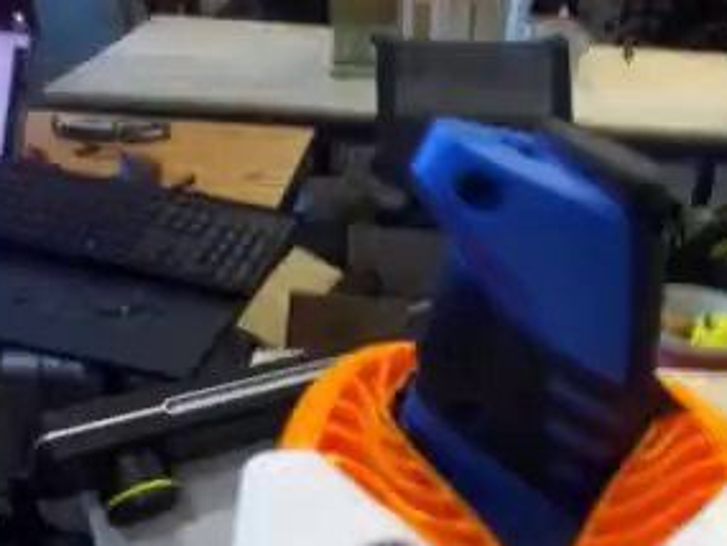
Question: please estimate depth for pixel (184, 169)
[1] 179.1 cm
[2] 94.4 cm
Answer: [1] 179.1 cm

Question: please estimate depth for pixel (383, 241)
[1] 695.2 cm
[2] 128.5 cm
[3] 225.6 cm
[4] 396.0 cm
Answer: [2] 128.5 cm

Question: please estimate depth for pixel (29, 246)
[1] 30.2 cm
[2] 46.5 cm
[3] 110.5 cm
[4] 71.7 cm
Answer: [3] 110.5 cm

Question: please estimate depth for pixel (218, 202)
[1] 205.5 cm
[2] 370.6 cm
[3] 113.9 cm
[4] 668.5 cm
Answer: [3] 113.9 cm

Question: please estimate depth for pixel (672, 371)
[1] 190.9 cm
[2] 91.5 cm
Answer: [2] 91.5 cm

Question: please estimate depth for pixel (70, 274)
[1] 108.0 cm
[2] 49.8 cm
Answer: [1] 108.0 cm

